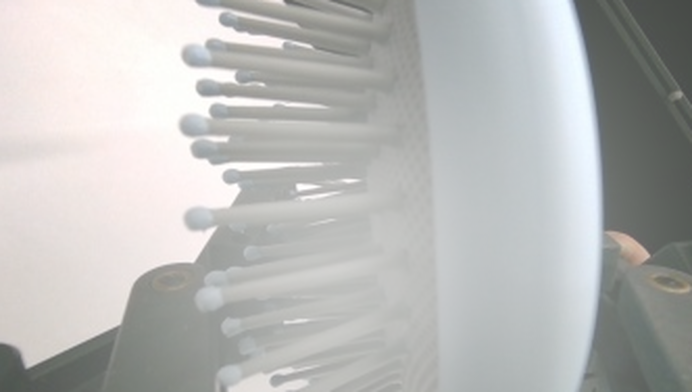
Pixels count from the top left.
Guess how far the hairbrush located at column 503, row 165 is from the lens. Approximately 4.9 cm.
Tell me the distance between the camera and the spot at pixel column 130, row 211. Approximately 21.7 cm.
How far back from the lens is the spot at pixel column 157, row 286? Approximately 7.9 cm.
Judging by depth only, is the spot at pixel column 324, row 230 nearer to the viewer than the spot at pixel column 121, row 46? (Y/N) Y.
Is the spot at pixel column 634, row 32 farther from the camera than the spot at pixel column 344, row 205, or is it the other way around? The spot at pixel column 634, row 32.
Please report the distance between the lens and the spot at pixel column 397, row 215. Approximately 7.2 cm.
